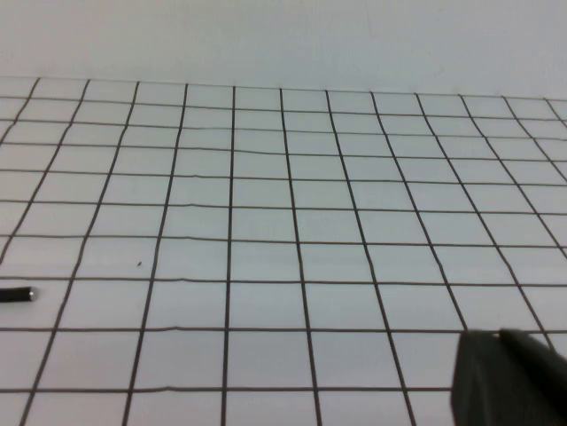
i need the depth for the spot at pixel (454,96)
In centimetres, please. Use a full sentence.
The distance from the camera to the spot at pixel (454,96) is 67 centimetres.
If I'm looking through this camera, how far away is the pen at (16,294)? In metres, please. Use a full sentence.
From the lens, the pen at (16,294) is about 0.36 metres away.
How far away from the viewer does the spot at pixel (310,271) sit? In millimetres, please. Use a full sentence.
From the lens, the spot at pixel (310,271) is about 411 millimetres away.
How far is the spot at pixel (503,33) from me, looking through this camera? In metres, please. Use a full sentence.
Along the camera's viewing axis, the spot at pixel (503,33) is 0.61 metres out.
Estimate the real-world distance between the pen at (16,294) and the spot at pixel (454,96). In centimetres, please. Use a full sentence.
The Euclidean distance from the pen at (16,294) to the spot at pixel (454,96) measures 54 centimetres.
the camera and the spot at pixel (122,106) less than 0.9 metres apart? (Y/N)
Y.
